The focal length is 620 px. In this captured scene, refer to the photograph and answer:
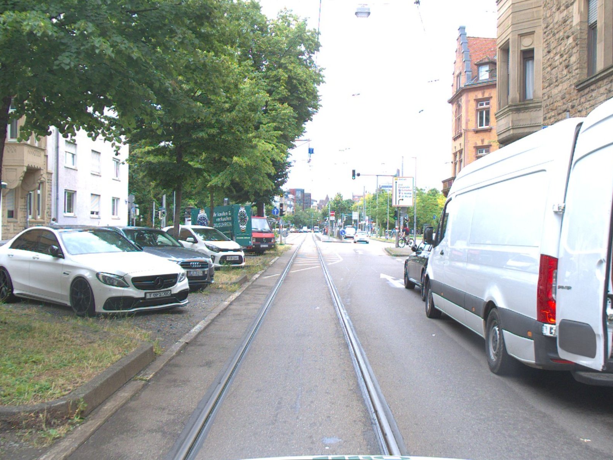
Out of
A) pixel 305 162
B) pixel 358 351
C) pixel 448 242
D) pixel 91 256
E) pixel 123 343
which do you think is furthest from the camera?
pixel 305 162

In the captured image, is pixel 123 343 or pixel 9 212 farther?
pixel 9 212

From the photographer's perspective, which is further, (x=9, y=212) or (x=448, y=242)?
(x=9, y=212)

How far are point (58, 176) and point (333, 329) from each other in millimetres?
31883

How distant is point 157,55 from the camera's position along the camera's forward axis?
329 inches

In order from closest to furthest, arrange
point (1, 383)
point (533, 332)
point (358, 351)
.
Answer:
point (1, 383) → point (533, 332) → point (358, 351)

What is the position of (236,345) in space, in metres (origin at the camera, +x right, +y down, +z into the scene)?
(-0.92, 1.47, 8.31)

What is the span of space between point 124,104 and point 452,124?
5134cm

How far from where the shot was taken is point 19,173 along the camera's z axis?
3046cm

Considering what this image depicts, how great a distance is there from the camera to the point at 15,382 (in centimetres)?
531

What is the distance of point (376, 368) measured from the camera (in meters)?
6.88

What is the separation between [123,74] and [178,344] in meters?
3.20

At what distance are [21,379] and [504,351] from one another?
15.3 ft

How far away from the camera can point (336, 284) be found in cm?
1719

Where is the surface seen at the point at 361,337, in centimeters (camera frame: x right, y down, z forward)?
(80, 147, 886)

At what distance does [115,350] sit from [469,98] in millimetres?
48461

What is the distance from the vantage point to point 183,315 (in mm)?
10381

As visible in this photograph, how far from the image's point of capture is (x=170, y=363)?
683 cm

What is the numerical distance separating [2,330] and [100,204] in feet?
129

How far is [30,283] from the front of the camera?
444 inches

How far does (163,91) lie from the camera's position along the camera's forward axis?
28.3 feet

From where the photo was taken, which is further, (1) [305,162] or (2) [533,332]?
(1) [305,162]

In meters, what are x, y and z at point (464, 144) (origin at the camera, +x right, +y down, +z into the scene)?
(13.27, -6.83, 51.44)
